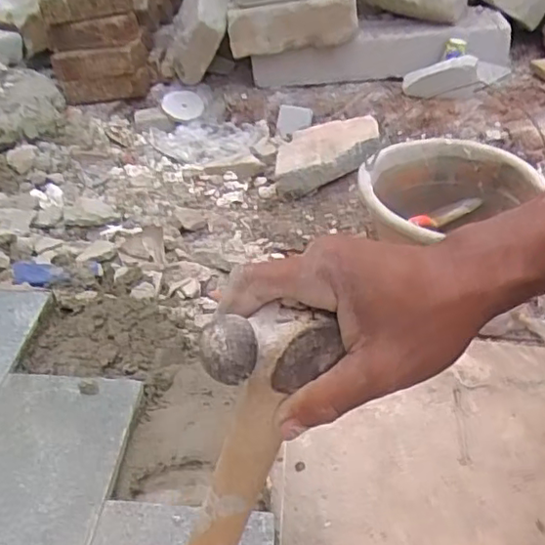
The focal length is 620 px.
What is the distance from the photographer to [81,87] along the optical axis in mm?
1556

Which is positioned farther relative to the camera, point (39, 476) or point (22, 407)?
point (22, 407)

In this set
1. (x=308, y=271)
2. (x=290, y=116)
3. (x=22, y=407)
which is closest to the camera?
(x=308, y=271)

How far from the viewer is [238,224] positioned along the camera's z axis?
3.797 ft

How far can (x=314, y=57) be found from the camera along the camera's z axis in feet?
4.863

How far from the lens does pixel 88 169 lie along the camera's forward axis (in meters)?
1.305

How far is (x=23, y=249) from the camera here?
1020 mm

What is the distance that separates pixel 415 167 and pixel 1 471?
709 millimetres

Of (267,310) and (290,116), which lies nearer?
(267,310)

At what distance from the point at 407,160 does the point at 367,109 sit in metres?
0.513

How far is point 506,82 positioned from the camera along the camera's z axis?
144.0 cm

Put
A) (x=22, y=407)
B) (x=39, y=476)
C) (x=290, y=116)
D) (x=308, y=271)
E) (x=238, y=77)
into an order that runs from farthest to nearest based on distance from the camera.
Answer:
1. (x=238, y=77)
2. (x=290, y=116)
3. (x=22, y=407)
4. (x=39, y=476)
5. (x=308, y=271)

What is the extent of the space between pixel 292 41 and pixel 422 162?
0.628 meters

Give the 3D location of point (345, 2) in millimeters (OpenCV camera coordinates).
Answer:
(165, -611, 1420)

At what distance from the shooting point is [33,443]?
576 millimetres

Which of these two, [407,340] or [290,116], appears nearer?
[407,340]

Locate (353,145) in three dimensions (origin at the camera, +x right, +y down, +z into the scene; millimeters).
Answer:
(154, -244, 1192)

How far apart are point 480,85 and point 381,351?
4.210ft

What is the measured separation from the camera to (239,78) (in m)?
1.604

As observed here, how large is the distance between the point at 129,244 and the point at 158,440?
48.1 centimetres

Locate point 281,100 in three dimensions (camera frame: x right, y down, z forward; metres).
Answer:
(0.022, -0.418, 1.513)

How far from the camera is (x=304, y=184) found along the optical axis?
3.905 feet
